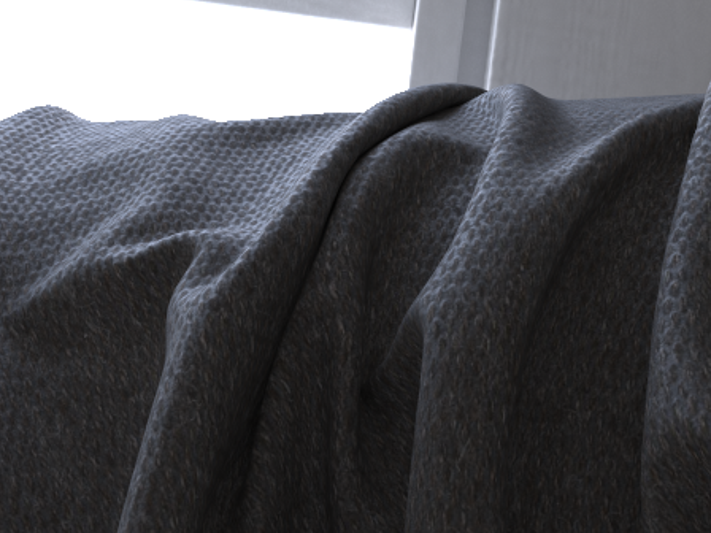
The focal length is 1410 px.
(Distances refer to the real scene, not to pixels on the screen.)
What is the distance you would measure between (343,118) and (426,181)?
4.7 inches

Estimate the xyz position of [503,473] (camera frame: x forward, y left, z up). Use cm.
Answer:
(45, -5, -7)

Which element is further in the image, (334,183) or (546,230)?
(334,183)

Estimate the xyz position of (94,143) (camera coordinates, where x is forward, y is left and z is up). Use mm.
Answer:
(682, 124, 59)

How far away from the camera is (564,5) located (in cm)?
109

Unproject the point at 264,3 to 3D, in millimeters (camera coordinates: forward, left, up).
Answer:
(1175, 75, 218)

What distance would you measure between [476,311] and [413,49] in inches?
26.8

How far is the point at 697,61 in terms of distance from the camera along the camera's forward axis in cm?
110

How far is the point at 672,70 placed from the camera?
110cm

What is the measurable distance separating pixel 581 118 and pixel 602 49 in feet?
1.64

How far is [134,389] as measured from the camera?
53 cm

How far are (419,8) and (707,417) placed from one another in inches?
29.4

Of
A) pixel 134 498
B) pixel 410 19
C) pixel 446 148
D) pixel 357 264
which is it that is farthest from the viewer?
pixel 410 19

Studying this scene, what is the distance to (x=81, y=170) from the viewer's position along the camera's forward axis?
0.64 m

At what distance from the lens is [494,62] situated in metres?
1.10

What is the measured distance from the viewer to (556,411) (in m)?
0.49

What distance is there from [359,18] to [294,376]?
712mm

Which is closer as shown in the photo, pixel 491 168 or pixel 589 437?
pixel 589 437

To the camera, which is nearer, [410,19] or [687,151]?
[687,151]

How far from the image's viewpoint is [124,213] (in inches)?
23.4

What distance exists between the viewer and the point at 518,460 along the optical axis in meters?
0.48

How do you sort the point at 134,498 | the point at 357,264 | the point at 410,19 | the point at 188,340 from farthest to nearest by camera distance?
1. the point at 410,19
2. the point at 357,264
3. the point at 188,340
4. the point at 134,498

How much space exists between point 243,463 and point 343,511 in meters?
0.05
